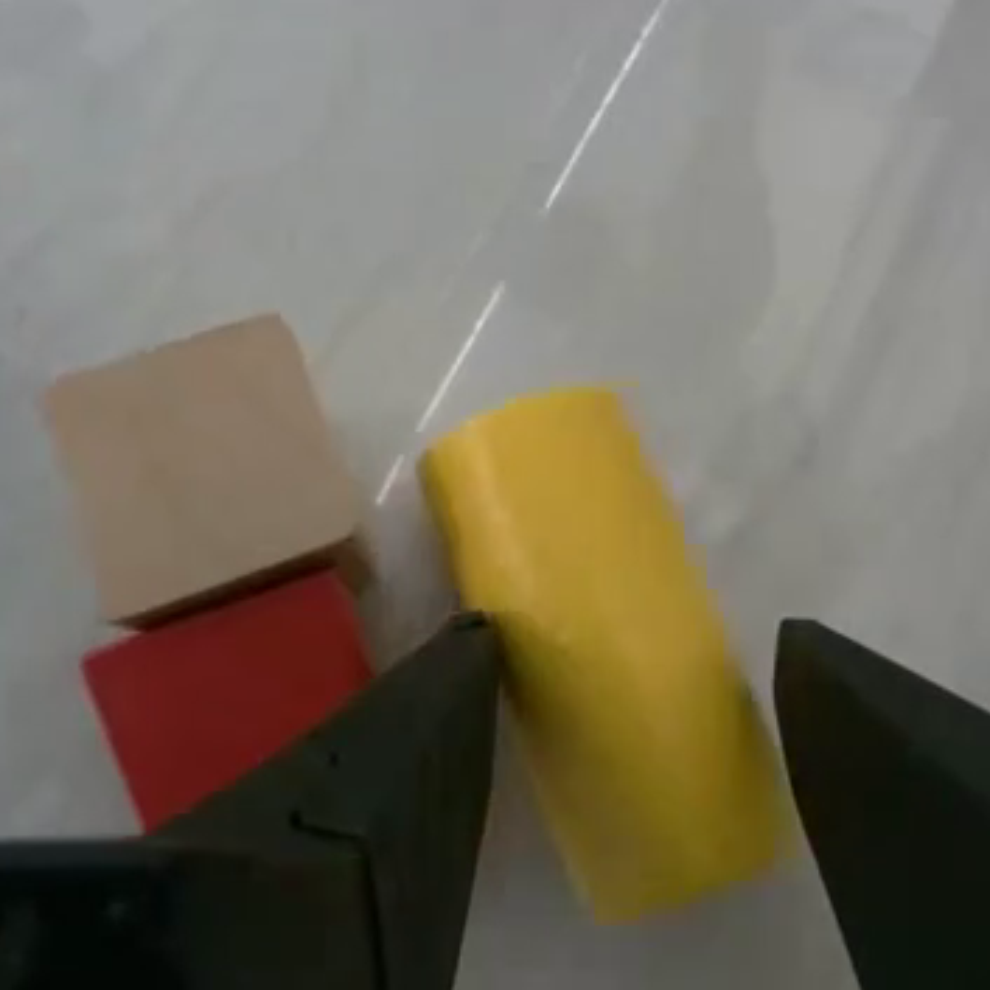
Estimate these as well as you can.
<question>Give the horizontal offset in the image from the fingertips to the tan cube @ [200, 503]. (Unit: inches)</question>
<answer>Left 1.9 in</answer>
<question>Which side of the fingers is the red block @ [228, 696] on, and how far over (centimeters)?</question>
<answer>Left 4.5 cm</answer>
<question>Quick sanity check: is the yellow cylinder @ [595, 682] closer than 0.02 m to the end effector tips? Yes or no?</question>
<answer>Yes</answer>
